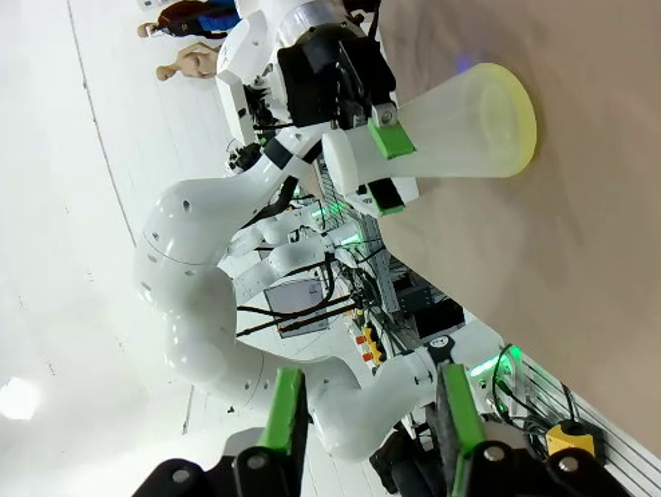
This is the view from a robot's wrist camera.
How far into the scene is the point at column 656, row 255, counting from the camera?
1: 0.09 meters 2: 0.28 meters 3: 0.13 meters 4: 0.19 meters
2
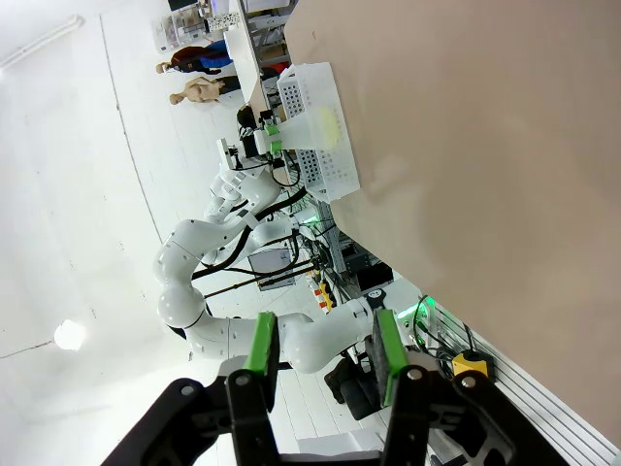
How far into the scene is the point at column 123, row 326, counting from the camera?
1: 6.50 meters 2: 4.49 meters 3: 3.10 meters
2
